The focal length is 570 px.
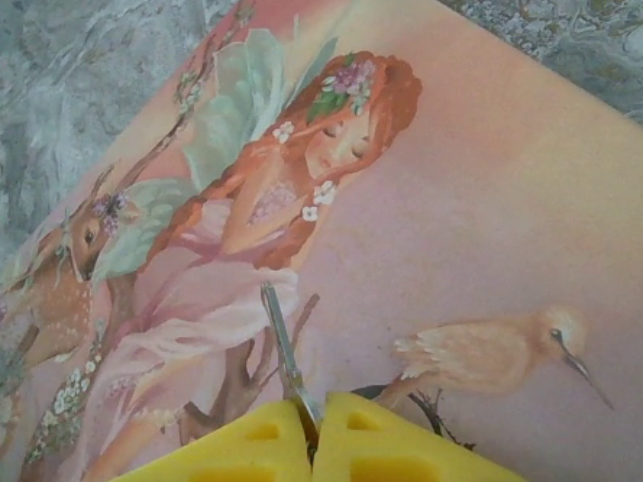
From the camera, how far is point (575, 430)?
0.08 m

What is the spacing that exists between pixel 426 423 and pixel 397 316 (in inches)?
0.75

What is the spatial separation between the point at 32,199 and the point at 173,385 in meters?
0.32

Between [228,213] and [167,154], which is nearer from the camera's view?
[228,213]

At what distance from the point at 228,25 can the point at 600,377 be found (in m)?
0.13

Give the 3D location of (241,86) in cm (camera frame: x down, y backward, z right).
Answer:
(-4.1, -14.8, -2.1)

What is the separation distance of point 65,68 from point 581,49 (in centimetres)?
39.3

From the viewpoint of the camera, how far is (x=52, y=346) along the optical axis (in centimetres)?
15.8

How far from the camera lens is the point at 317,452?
74 millimetres

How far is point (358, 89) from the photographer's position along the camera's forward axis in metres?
0.12

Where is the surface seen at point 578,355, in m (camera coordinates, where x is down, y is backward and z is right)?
(0.017, -0.087, 0.039)

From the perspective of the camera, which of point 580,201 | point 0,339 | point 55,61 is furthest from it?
point 55,61

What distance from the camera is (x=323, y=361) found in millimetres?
108

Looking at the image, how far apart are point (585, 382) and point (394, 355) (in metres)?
0.03

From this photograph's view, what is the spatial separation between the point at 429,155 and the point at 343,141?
0.02 m

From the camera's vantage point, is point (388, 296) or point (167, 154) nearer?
point (388, 296)

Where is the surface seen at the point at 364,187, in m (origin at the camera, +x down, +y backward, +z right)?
(-0.011, -0.116, 0.009)

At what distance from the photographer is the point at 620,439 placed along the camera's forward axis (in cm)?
8.1

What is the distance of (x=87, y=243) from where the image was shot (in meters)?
0.16

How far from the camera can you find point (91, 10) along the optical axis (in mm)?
454

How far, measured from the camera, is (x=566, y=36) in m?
0.20

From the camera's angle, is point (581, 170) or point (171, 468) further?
point (581, 170)

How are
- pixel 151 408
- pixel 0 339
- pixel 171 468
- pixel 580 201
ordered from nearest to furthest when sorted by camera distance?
pixel 171 468
pixel 580 201
pixel 151 408
pixel 0 339
